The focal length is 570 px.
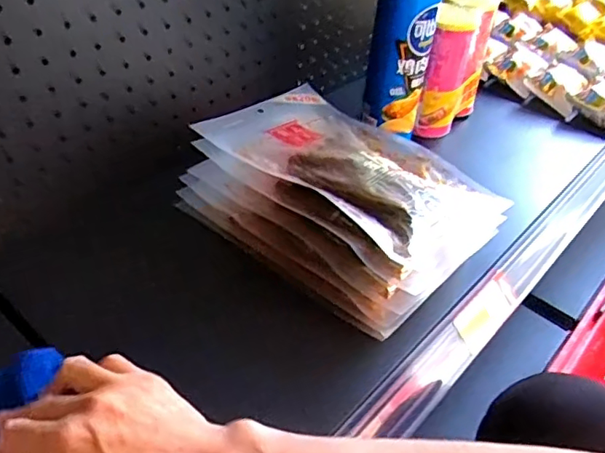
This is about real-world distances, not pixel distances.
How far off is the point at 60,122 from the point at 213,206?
0.508ft

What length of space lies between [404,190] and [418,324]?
4.80 inches

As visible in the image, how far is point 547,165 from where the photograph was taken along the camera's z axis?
2.372 feet

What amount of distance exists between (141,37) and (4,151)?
0.517 ft

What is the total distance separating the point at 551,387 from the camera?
1.380ft

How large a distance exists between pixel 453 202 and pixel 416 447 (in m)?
0.24

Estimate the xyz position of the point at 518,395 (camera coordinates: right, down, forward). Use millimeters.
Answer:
(164, 129, 429)

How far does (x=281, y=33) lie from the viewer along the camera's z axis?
0.66 meters

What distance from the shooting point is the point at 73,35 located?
1.570ft

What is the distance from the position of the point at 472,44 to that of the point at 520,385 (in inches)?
15.64

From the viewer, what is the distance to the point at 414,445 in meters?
0.33

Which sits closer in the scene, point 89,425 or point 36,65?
point 89,425

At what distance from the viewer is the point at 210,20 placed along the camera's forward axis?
57.4 cm

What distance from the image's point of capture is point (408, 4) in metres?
0.56

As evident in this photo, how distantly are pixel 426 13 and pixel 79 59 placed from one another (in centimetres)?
33.3

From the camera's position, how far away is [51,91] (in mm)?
488

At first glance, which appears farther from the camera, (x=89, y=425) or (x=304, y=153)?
(x=304, y=153)

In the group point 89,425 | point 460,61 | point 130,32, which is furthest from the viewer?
point 460,61

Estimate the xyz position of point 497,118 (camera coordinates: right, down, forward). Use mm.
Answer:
(272, -151, 787)

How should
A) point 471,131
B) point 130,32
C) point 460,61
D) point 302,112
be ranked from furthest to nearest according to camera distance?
point 471,131
point 460,61
point 302,112
point 130,32

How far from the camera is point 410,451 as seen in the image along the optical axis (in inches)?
12.73

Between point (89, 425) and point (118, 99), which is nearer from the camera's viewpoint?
point (89, 425)

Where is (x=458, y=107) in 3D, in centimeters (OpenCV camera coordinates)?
(19.8, -15.2, 71.8)
